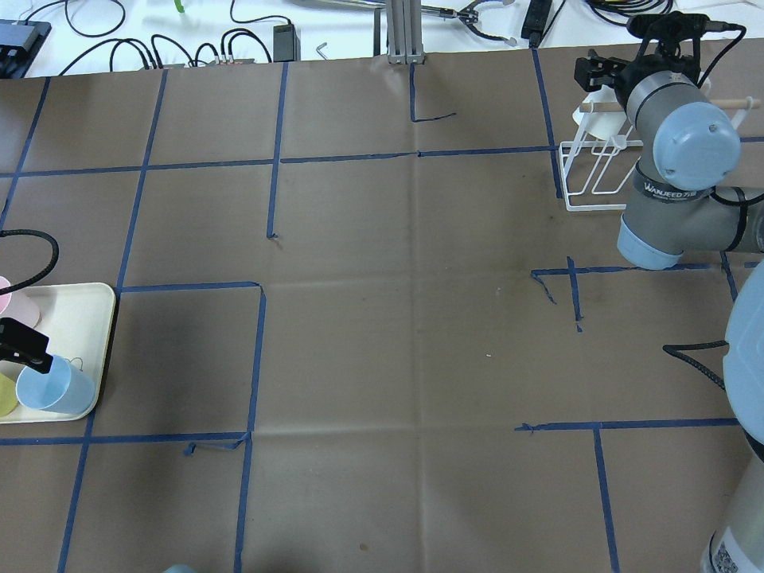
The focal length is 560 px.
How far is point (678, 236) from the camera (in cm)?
62.1
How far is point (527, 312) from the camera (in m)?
0.85
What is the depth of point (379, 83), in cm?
105.2
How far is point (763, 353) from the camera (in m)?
0.29
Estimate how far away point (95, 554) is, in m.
0.74
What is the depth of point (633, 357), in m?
0.81
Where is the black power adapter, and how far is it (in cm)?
(286, 42), 120.6 cm
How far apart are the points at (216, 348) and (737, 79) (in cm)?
101.9
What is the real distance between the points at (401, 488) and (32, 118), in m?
0.98
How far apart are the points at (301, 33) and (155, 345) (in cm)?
76.6
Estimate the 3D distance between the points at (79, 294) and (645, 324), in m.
0.89
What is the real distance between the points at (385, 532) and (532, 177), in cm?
60.7
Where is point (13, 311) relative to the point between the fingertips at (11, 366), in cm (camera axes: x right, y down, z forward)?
-12.3, -5.6, 17.7
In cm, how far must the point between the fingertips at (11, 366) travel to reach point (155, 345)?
22.6
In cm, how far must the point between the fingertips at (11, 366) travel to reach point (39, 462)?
22.6
